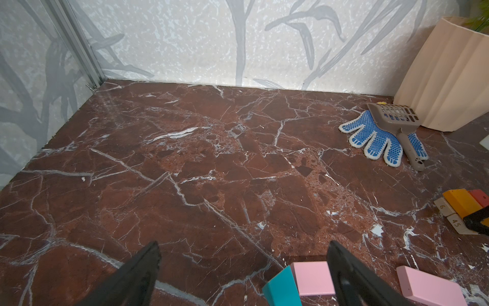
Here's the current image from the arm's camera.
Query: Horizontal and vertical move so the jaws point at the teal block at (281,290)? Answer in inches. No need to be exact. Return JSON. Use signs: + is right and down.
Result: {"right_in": 2, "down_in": 4}
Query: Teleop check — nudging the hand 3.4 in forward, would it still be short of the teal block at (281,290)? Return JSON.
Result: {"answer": false}
